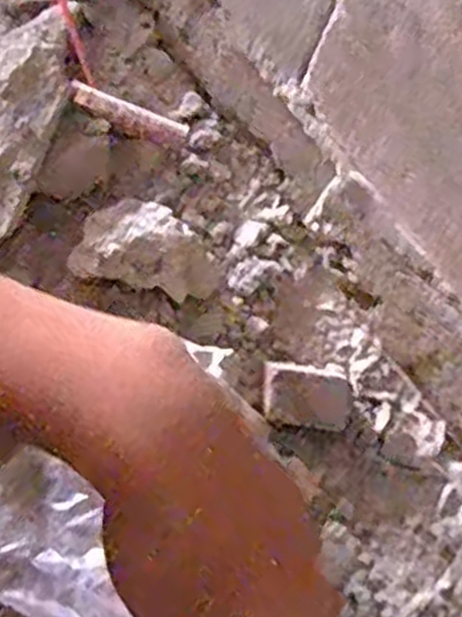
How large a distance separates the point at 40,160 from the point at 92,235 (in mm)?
80

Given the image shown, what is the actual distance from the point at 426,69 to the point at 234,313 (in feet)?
0.995

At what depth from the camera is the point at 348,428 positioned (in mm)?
723

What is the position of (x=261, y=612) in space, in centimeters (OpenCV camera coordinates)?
(1.9, 21.9, 66.3)

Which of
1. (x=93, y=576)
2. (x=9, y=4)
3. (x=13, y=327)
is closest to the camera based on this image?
(x=13, y=327)

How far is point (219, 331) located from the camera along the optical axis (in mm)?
727

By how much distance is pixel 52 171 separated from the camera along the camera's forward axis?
0.676 meters

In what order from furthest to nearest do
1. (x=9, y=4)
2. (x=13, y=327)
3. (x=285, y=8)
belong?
(x=9, y=4) → (x=285, y=8) → (x=13, y=327)

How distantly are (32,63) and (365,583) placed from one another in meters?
0.499

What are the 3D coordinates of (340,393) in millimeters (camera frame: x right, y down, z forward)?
(89, 67, 722)

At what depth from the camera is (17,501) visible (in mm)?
655

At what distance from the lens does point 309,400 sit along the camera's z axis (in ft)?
2.301

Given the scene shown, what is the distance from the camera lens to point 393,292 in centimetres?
67.4

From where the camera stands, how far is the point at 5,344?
243mm

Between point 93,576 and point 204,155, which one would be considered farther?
point 204,155

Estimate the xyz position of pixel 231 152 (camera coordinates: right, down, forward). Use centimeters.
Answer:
(0.1, -15.0, 76.5)

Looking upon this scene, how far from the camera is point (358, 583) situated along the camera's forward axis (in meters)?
0.686

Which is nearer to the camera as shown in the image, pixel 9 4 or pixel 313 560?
pixel 313 560

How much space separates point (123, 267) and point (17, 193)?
0.363ft

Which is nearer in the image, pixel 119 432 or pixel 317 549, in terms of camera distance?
pixel 119 432

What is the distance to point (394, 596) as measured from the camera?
2.262 feet

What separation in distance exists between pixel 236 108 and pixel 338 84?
192mm

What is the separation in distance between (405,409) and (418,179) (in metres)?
0.237
